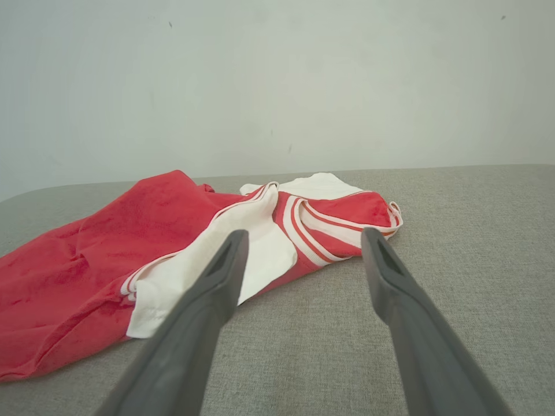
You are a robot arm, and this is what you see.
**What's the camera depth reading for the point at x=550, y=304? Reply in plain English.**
The point at x=550, y=304 lies at roughly 177 mm from the camera.

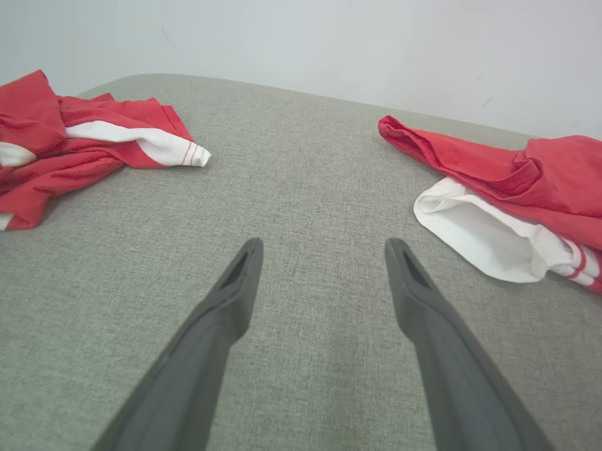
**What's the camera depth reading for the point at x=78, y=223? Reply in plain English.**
The point at x=78, y=223 lies at roughly 203 mm from the camera.

